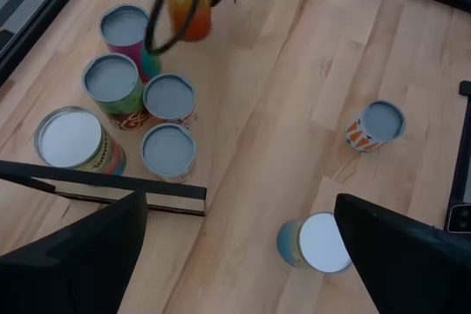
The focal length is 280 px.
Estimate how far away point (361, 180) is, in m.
0.436
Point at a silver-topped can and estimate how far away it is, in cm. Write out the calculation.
Pixel: (168, 95)
Edge pixels: (144, 90), (195, 105)
Apparent size = √((195 - 144)² + (105 - 90)²) = 53 px
True size ≈ 6.6 cm
Depth = focal length · true size / apparent size = 280 · 6.6 / 53 = 34.9 cm
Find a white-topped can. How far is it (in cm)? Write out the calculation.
Pixel: (311, 249)
Edge pixels: (302, 219), (319, 270)
Apparent size = √((319 - 302)² + (270 - 219)²) = 54 px
True size ≈ 5.7 cm
Depth = focal length · true size / apparent size = 280 · 5.7 / 54 = 29.6 cm
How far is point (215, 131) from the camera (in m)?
0.444
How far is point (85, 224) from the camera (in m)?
0.075
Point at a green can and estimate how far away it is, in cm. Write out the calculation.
Pixel: (112, 83)
Edge pixels: (102, 55), (127, 129)
Apparent size = √((127 - 102)² + (129 - 55)²) = 78 px
True size ≈ 9.6 cm
Depth = focal length · true size / apparent size = 280 · 9.6 / 78 = 34.5 cm
